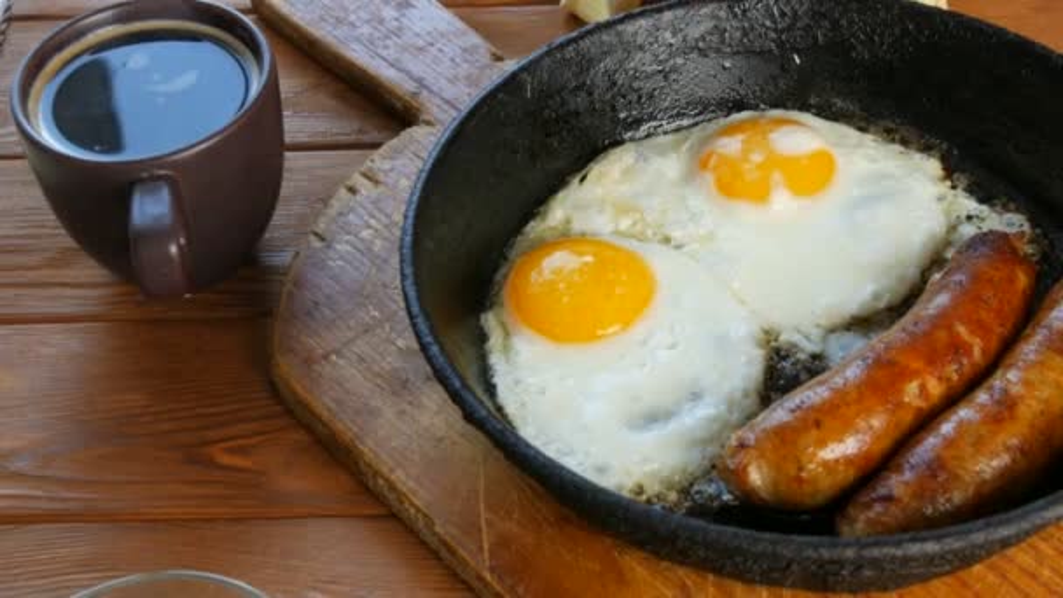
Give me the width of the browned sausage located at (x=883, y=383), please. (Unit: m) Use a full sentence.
The true width of the browned sausage located at (x=883, y=383) is 0.026 metres.
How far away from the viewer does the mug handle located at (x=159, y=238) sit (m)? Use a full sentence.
Along the camera's viewing axis, the mug handle located at (x=159, y=238) is 0.481 metres out.
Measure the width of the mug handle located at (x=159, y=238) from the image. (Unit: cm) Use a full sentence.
The mug handle located at (x=159, y=238) has a width of 1.7 centimetres.
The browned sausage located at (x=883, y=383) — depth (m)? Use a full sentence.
The distance between the lens and the browned sausage located at (x=883, y=383) is 0.450 metres.
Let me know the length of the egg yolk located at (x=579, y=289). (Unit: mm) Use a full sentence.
The true length of the egg yolk located at (x=579, y=289), not its pixel size, is 46 millimetres.
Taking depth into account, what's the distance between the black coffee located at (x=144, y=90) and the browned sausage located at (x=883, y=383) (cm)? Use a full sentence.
The distance from the black coffee located at (x=144, y=90) to the browned sausage located at (x=883, y=383) is 24.3 centimetres.
